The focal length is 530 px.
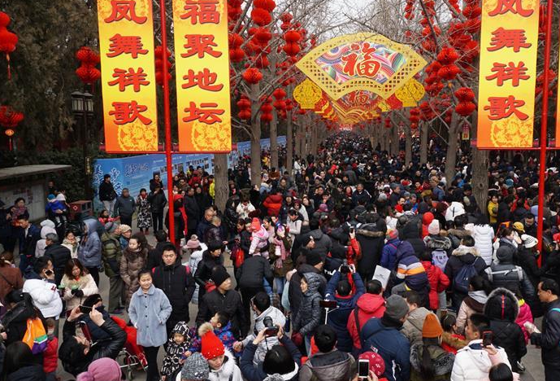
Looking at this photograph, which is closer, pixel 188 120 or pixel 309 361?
pixel 309 361

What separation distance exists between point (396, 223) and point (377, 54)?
423 centimetres

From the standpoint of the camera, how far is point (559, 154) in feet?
107

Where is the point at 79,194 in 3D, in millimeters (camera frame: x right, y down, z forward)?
(-7042, 138, 19064)

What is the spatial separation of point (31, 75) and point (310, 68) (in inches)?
289

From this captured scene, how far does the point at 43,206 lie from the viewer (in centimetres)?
1570

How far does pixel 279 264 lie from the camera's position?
8297 mm

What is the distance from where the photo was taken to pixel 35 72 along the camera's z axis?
13743mm

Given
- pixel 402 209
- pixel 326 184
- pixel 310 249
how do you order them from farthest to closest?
pixel 326 184 → pixel 402 209 → pixel 310 249

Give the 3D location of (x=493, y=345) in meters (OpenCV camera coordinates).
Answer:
(1.69, 1.22, 4.09)

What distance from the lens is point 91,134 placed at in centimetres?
2459

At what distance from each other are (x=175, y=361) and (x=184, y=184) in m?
10.8

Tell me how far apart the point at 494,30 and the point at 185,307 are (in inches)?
237

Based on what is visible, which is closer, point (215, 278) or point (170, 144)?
point (215, 278)

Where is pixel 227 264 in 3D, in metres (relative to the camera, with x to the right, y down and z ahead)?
(-1.14, 1.64, 11.70)

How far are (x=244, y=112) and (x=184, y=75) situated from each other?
5303 millimetres

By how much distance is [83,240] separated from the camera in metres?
8.69

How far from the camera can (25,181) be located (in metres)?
14.8

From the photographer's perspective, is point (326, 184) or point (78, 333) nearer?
point (78, 333)

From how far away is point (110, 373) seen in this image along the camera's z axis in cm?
382

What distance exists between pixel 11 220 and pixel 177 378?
8.56 metres

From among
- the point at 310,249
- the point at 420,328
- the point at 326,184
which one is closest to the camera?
the point at 420,328

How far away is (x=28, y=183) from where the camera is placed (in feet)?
49.0
